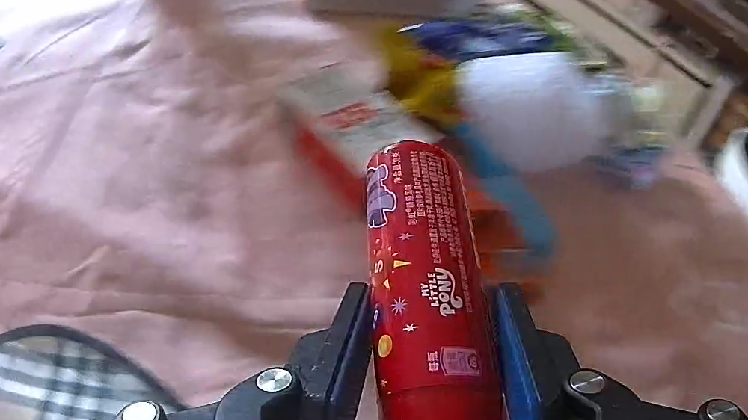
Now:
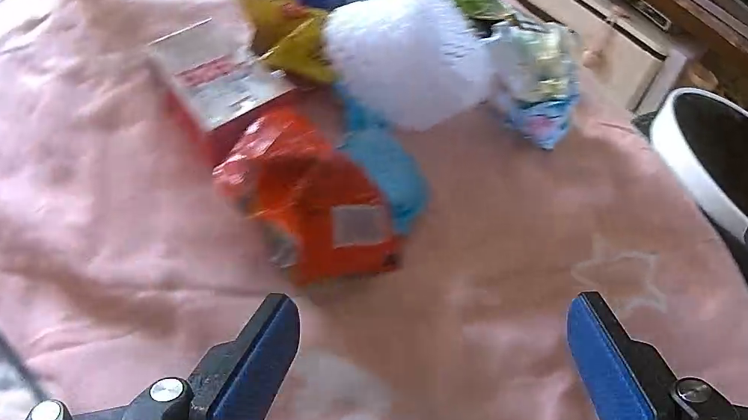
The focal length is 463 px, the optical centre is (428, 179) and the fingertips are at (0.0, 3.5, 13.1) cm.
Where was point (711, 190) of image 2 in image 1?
out of view
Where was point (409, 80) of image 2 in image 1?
[545, 134]
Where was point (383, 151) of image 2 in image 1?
[516, 196]
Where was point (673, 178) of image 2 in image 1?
out of view
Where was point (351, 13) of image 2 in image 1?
[485, 68]
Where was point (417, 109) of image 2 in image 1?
[543, 158]
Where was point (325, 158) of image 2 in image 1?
[478, 206]
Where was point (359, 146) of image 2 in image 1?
[498, 193]
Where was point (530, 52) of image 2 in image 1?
[630, 105]
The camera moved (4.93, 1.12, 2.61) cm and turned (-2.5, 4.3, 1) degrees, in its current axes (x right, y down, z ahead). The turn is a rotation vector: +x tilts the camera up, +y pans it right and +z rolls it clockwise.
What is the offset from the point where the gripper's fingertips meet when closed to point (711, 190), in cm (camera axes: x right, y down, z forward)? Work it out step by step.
Same point in image 1: out of view, so can't triangulate
Depth by eye: about 26.2 cm
Right of the camera: about 18.6 cm
Down from the camera: about 0.7 cm
Offset = (right, down, depth) - fingertips = (18.6, 0.7, 26.2) - (0.0, 3.5, 13.1) = (18.6, -2.8, 13.1) cm
Between the fingers? no
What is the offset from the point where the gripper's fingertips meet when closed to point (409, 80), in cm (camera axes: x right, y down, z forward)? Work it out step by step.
Same point in image 1: (545, 134)
Lens distortion: small
Without the rotation = (545, 134) rotated by (2.5, -4.3, -1) degrees = (508, 113)
Parallax in x = 508 - 409 = 99 px
Pixels from centre = 508 - 428 = 80 px
Depth = (focal length * move right - pixels from centre * move ahead) / parallax = (463 * 4.93 - 80 * 2.61) / 99 = (2282.59 - 208.8) / 99 = 2073.79 / 99 = 20.9 cm
Right of the camera = (x - centre x) * depth / focal length = (409 - 428) * 20.9 / 463 = -0.9 cm
Down from the camera = (y - centre y) * depth / focal length = (80 - 179) * 20.9 / 463 = -4.5 cm
Offset = (right, down, depth) - fingertips = (-0.9, -4.5, 20.9) - (0.0, 3.5, 13.1) = (-0.9, -8.0, 7.8) cm
Between the fingers? no
